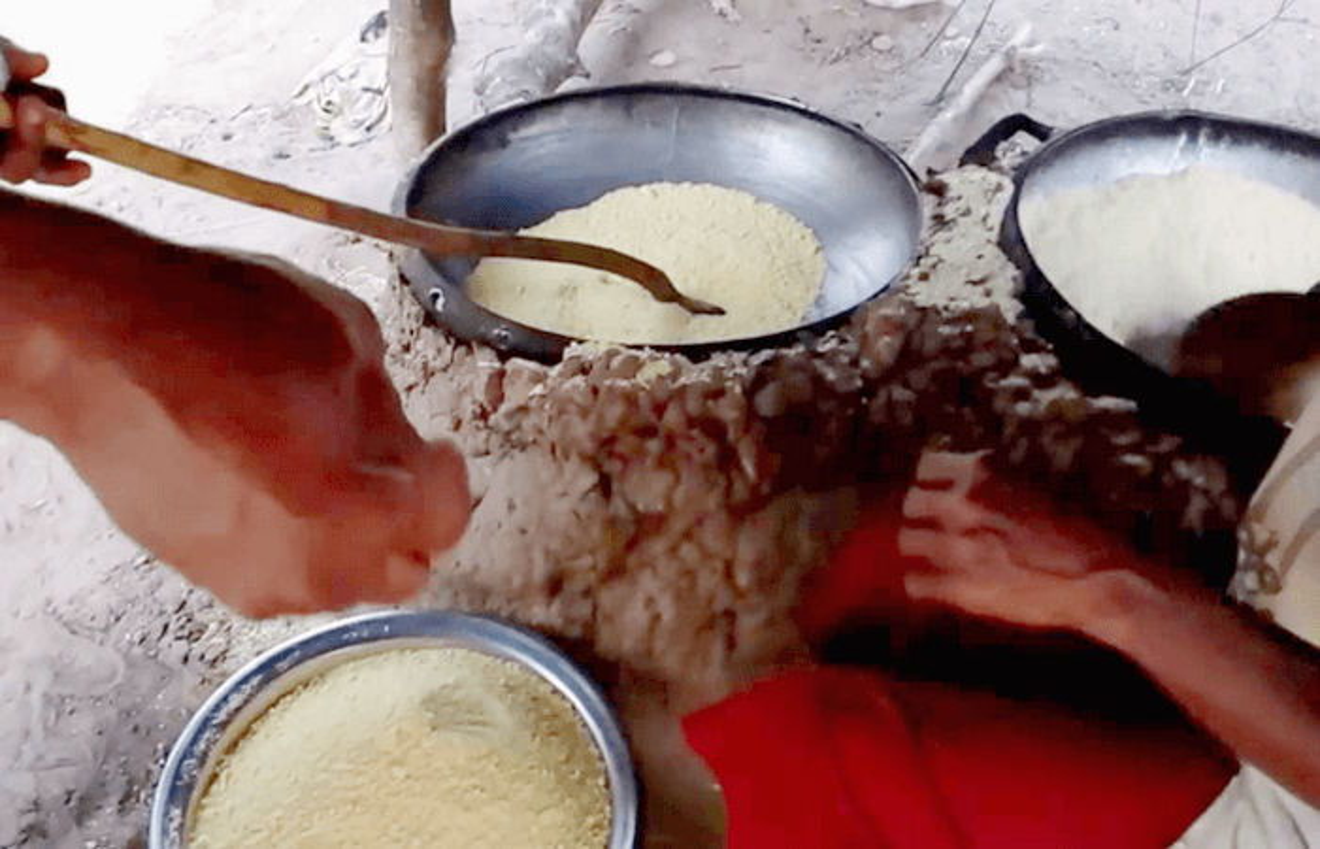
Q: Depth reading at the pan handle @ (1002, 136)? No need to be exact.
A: 1.8 m
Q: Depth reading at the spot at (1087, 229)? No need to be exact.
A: 1.6 m
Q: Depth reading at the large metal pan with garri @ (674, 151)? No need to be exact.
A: 1.8 m
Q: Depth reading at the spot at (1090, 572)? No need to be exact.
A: 1.2 m
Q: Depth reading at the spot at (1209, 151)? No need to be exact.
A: 1.7 m
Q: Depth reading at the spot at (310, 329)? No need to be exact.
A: 1.0 m
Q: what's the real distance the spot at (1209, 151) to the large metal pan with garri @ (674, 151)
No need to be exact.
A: 0.6 m
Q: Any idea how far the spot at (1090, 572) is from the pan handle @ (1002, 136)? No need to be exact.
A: 0.7 m
